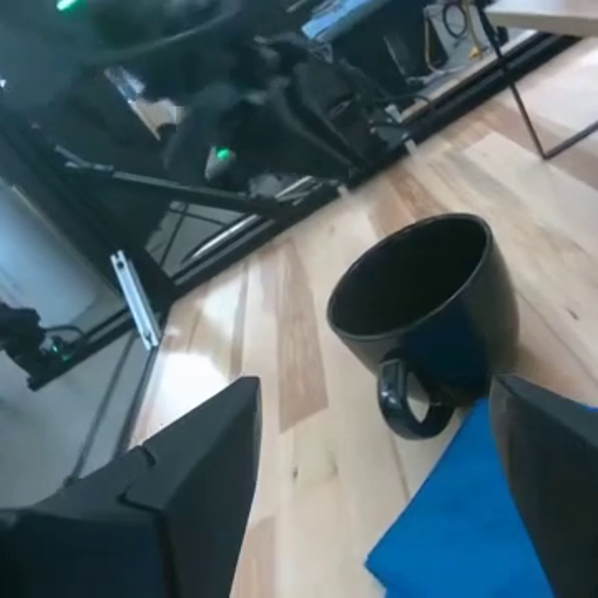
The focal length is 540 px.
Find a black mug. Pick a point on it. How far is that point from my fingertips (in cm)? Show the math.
Where the fingertips would meet: at (375, 392), depth ~ 10.9 cm
Black mug: at (391, 313), depth ~ 37.6 cm
Ahead = object depth - fingertip depth = 37.6 - 10.9 = 26.7 cm
Right of the fingertips ~ 3.7 cm
Down from the fingertips ~ -1.0 cm
Total distance = sqrt(ahead**2 + right**2 + down**2) = sqrt(26.7**2 + 3.7**2 + (-1.0)**2) = 27.0 cm
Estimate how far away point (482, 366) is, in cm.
31.1
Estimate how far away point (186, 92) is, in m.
0.298
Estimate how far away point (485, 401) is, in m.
0.314
